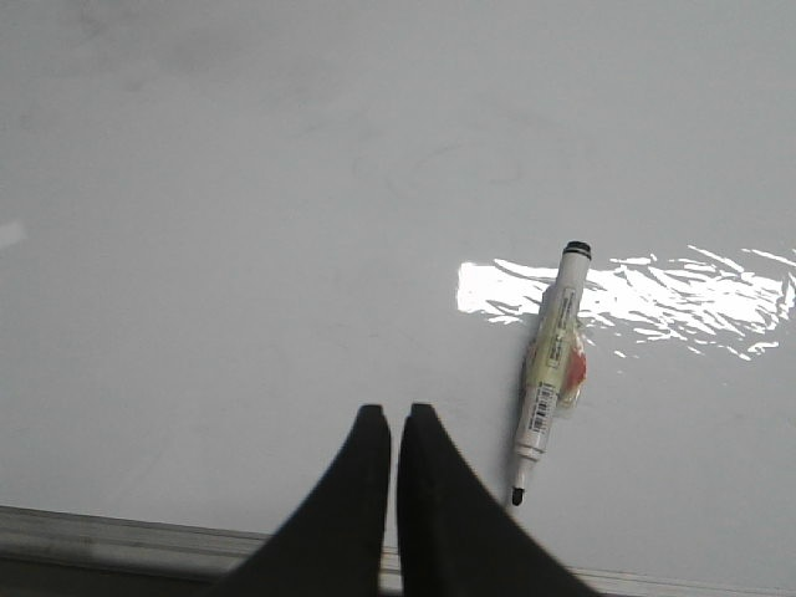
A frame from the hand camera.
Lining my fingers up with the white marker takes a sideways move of 7.6 centimeters to the right.
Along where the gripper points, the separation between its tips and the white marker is 17.4 centimeters.
